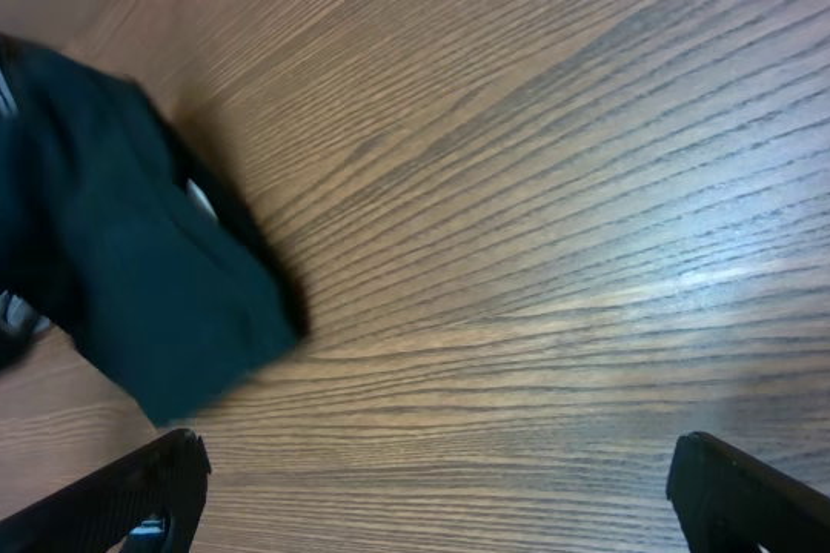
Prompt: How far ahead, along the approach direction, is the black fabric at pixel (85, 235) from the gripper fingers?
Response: 24.5 centimeters

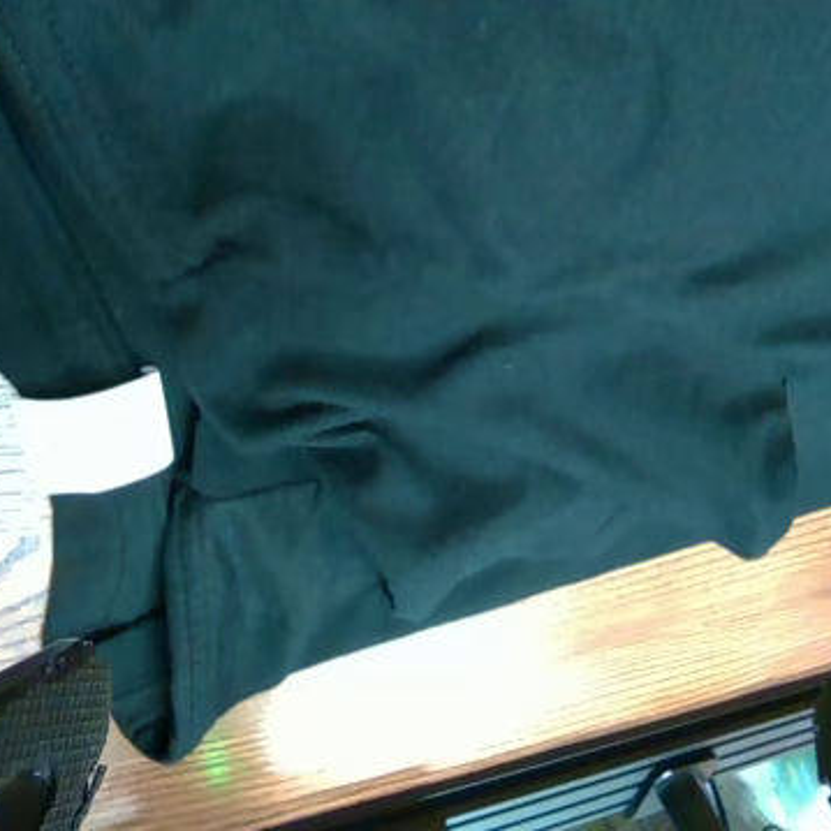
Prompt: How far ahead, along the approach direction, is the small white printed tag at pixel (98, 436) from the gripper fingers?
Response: 9.4 centimeters

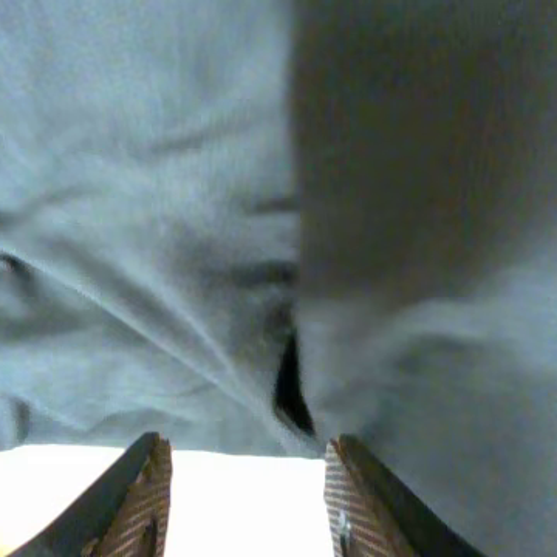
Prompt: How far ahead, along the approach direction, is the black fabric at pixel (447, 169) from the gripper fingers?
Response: 8.2 centimeters

